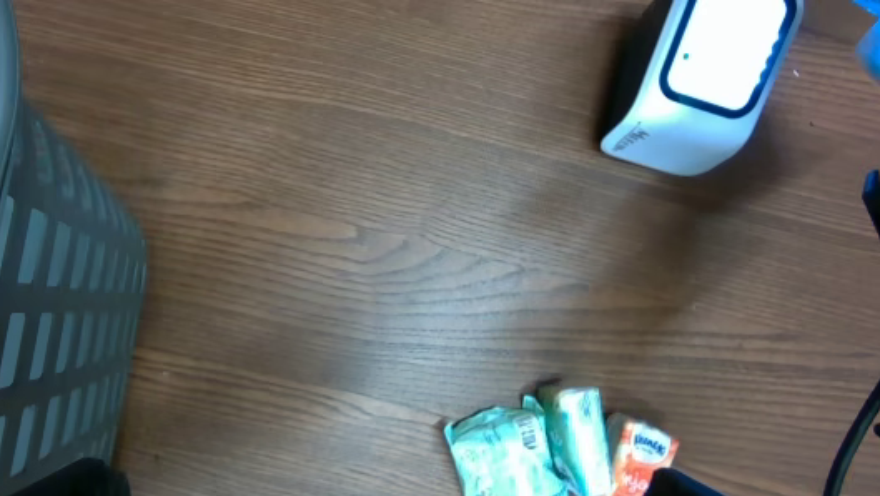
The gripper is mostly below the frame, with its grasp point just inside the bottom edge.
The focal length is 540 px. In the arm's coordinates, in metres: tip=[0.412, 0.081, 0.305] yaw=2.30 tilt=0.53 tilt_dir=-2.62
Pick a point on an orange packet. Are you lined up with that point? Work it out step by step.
Orange packet: at (644, 446)
Spot straight below the gripper: (328, 370)
Gap right in the picture ≈ 0.230 m
Gap up in the picture ≈ -0.054 m
Picture right, in the arm's axes = (cos(yaw), sin(yaw)) = (cos(2.30), sin(2.30)) = (-0.666, 0.746)
Picture up, in the arm's axes = (-sin(yaw), cos(yaw)) = (-0.746, -0.666)
Move = gap right × picture right + gap up × picture up = 0.230 × (-0.666, 0.746) + (-0.054) × (-0.746, -0.666) = (-0.113, 0.208) m
Goal = tip + move = (0.412, 0.081) + (-0.113, 0.208) = (0.299, 0.289) m
Length of the move = √((-0.113)² + 0.208²) = 0.237 m
Lined up (within 0.02 m)? 0.237 ≥ 0.02, so no
